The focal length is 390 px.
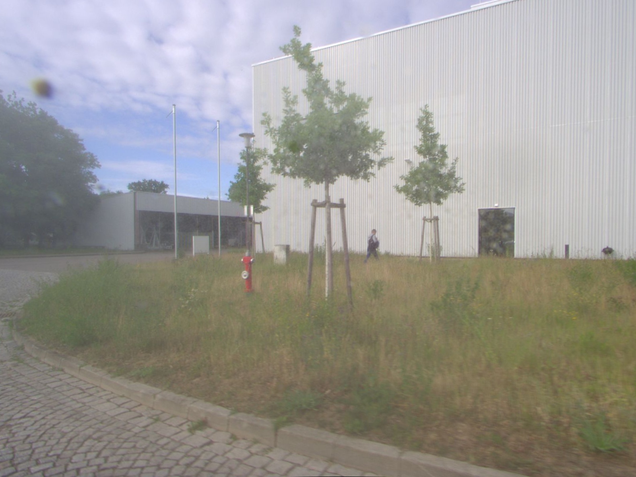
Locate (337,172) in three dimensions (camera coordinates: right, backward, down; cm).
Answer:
(38, -755, -123)

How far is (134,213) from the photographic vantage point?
1533 inches

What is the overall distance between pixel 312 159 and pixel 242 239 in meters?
48.7

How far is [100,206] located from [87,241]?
13.7 feet

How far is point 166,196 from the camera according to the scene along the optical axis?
136 ft

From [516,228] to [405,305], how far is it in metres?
17.7

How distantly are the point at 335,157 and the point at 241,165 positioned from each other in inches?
529

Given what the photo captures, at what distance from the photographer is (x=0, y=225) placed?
1734 inches

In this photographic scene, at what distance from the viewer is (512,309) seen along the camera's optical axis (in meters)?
7.08

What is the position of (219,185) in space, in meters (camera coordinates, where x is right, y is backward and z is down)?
(-5.89, -23.93, -3.05)

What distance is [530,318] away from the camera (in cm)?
561

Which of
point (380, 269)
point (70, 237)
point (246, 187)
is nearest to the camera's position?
point (380, 269)

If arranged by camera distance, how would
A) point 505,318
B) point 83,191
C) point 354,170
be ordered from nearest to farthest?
point 505,318 → point 354,170 → point 83,191

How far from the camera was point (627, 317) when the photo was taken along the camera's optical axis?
5871 mm

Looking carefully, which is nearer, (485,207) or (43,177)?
(485,207)

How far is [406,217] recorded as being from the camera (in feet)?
82.6

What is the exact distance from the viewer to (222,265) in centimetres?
1678

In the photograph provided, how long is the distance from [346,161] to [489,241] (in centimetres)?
2189

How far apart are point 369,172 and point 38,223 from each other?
41.5 m

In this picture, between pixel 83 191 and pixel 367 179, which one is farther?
pixel 83 191

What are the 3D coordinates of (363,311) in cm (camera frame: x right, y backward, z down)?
(82, -698, 126)

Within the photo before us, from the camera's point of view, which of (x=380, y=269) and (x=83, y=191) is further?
(x=83, y=191)

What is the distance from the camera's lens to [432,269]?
1282 centimetres
